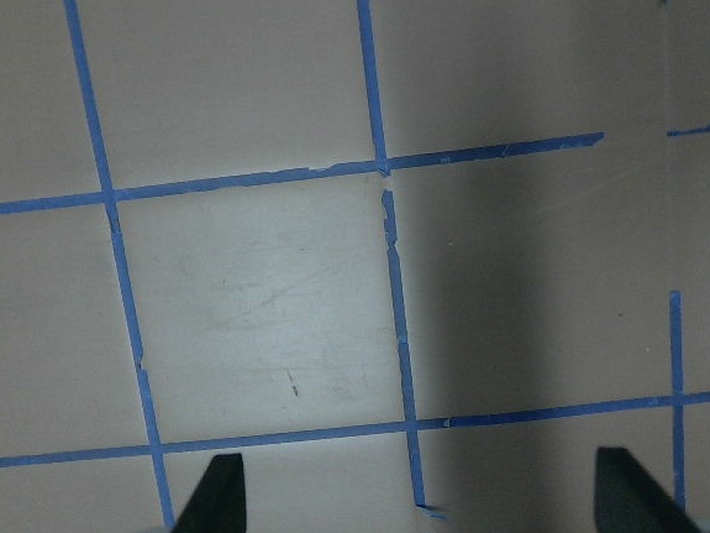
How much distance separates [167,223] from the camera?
1.649 ft

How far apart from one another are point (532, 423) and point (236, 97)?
0.389 meters

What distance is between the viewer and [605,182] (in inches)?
18.65

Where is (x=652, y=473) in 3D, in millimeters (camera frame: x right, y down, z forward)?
(277, 192, 526)

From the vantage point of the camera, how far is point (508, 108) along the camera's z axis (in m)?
0.466

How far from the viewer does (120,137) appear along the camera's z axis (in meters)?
0.490

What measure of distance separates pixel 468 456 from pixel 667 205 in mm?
284

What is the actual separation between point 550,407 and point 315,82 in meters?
0.354

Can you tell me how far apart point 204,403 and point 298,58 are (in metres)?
0.319

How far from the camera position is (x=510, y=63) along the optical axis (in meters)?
0.459

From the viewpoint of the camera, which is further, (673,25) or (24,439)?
(24,439)

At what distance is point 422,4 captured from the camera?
45.4 cm

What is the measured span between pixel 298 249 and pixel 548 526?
354 millimetres

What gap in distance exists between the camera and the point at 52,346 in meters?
0.533

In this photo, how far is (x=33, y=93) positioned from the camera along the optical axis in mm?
487

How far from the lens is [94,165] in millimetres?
496

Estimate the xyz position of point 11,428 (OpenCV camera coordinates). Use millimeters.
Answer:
(-324, 153, 551)

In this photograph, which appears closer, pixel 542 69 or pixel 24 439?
pixel 542 69

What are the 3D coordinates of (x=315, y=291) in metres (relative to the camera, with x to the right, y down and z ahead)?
(-0.035, 0.022, 0.507)

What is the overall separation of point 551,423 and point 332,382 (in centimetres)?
20.3
